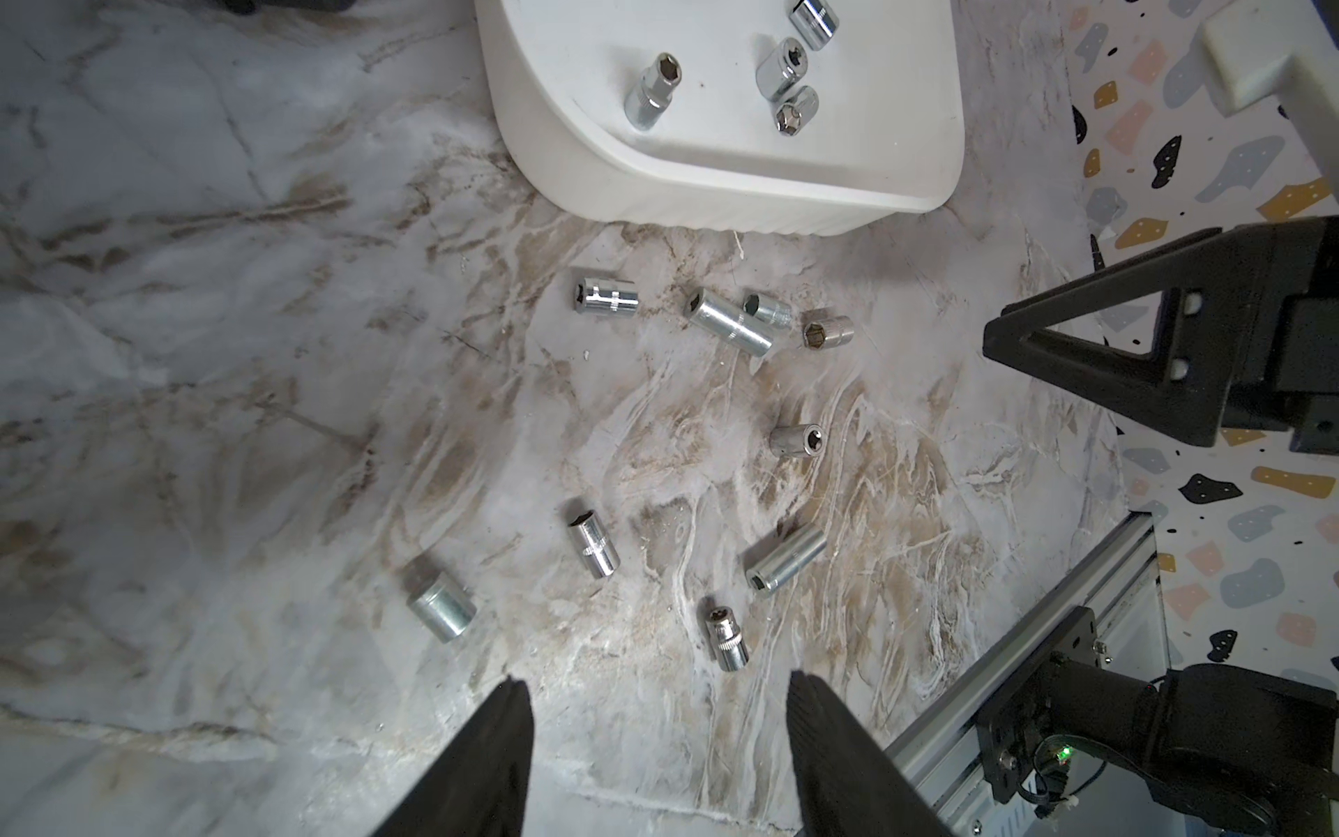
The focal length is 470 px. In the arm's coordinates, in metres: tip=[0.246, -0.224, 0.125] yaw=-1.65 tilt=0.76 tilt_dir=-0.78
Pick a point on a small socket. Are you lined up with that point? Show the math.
Small socket: pixel (727, 637)
Where the gripper would land if lowered vertically: (518, 589)
Error right in the picture ≈ 0.098 m
Error up in the picture ≈ -0.030 m
Picture right, in the arm's axes = (cos(yaw), sin(yaw)) = (cos(-1.65), sin(-1.65)) = (-0.079, -0.997)
Picture up, in the arm's axes = (-sin(yaw), cos(yaw)) = (0.997, -0.079)
Move = error right × picture right + error up × picture up = 0.098 × (-0.079, -0.997) + (-0.030) × (0.997, -0.079) = (-0.038, -0.095) m
Target = tip + move = (0.246, -0.224) + (-0.038, -0.095) = (0.208, -0.319) m
Distance to move = √((-0.038)² + (-0.095)²) = 0.102 m
Lined up (within 0.02 m)? 0.102 ≥ 0.02, so no
